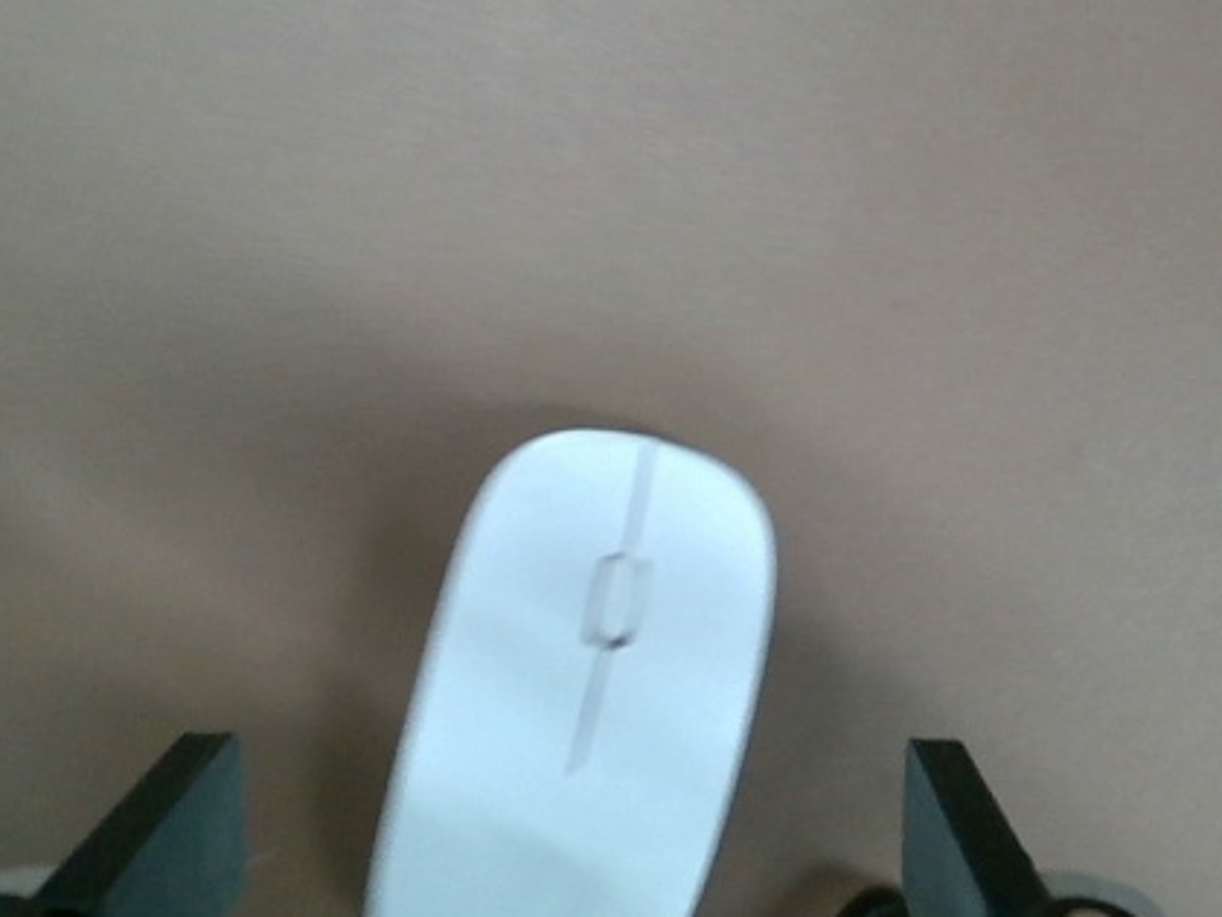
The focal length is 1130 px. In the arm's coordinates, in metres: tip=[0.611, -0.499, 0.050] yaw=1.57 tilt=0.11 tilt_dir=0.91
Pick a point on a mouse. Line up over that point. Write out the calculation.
Mouse: pixel (580, 761)
Going straight down, the gripper lands at: (570, 647)
Gap right in the image ≈ 0.002 m
Gap up in the image ≈ -0.021 m
Image right, in the arm's axes = (cos(yaw), sin(yaw)) = (cos(1.57), sin(1.57)) = (0.001, 1.000)
Image up, in the arm's axes = (-sin(yaw), cos(yaw)) = (-1.000, 0.001)
Move = gap right × image right + gap up × image up = 0.002 × (0.001, 1.000) + (-0.021) × (-1.000, 0.001) = (0.021, 0.002) m
Goal = tip + move = (0.611, -0.499) + (0.021, 0.002) = (0.632, -0.497) m
Length of the move = √(0.021² + 0.002²) = 0.021 m
Lined up to begin with (within 0.02 m)? 0.021 ≥ 0.02, so no
